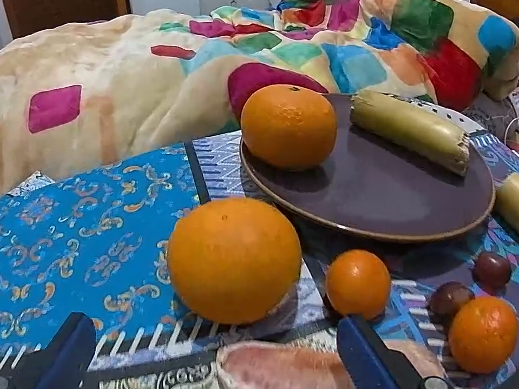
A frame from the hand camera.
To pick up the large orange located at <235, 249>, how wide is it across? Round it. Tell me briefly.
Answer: Approximately 0.06 m.
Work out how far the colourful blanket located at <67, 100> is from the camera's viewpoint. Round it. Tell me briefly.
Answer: Estimated at 0.44 m.
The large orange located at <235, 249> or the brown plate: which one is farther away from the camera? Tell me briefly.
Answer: The farther one is the brown plate.
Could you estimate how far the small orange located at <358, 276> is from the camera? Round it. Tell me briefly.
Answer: I'd say 0.14 m.
